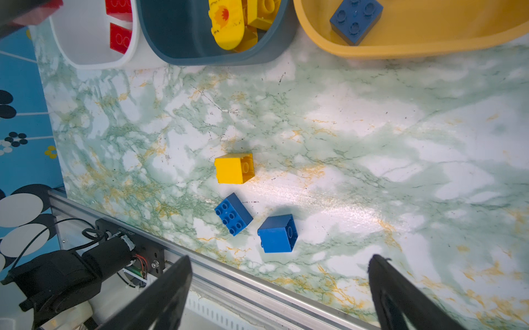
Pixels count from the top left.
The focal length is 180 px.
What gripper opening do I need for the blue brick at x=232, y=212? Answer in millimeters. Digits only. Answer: 37
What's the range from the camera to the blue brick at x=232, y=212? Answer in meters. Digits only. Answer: 0.260
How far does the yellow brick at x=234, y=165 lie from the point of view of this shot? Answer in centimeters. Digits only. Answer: 23.0
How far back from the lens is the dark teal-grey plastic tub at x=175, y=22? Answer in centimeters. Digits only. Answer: 21.8
